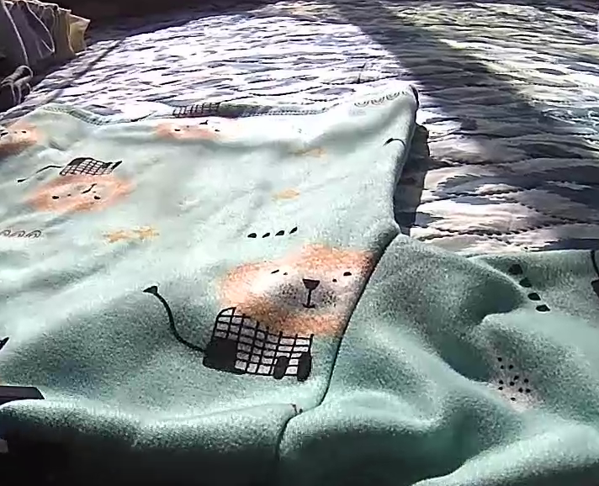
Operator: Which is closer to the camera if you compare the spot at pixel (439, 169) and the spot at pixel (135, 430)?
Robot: the spot at pixel (135, 430)
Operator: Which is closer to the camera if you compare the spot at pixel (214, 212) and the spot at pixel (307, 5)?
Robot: the spot at pixel (214, 212)
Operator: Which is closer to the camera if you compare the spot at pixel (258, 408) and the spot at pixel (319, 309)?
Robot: the spot at pixel (258, 408)
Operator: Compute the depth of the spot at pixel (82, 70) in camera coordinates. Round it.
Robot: 32 inches
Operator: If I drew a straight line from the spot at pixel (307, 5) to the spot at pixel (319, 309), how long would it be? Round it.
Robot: 41 inches
